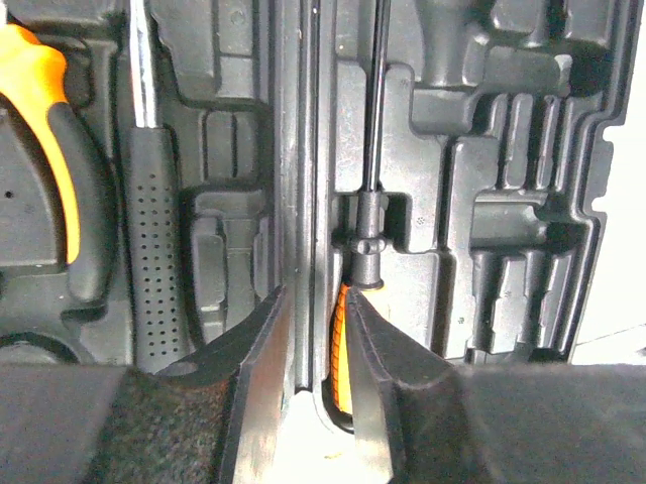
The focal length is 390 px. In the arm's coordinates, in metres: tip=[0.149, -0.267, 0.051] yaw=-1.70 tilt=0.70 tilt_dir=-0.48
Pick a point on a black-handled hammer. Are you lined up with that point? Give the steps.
Black-handled hammer: pixel (151, 242)
Where the gripper would land, going straight down: (307, 285)
Offset right in the picture ≈ -0.059 m
Offset up in the picture ≈ 0.020 m
Picture right, in the arm's axes = (cos(yaw), sin(yaw)) = (cos(-1.70), sin(-1.70)) = (-0.129, -0.992)
Picture up, in the arm's axes = (-sin(yaw), cos(yaw)) = (0.992, -0.129)
Move = offset right * picture right + offset up * picture up = -0.059 * (-0.129, -0.992) + 0.020 * (0.992, -0.129) = (0.027, 0.056) m
Goal = tip + move = (0.149, -0.267) + (0.027, 0.056) = (0.176, -0.211) m
Length of the move = sqrt(0.027^2 + 0.056^2) = 0.062 m
Lined up (within 0.02 m)? 0.062 >= 0.02, so no
